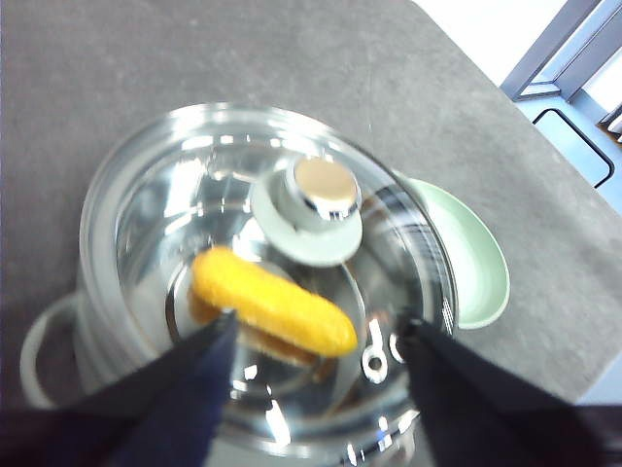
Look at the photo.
Which of the handle at (59, 315) and the lid at (189, 187) sits nearer to my fingertips?
A. the lid B. the handle
=> B
Estimate the camera's range to the corn at (268, 302).
A. 8.9 inches B. 17.6 inches C. 24.6 inches D. 12.5 inches
=> D
Which way, and how far, should the hand shift sideways to be centered on the corn at (268, 302)?
A. left by 1.4 inches B. right by 1.4 inches
=> A
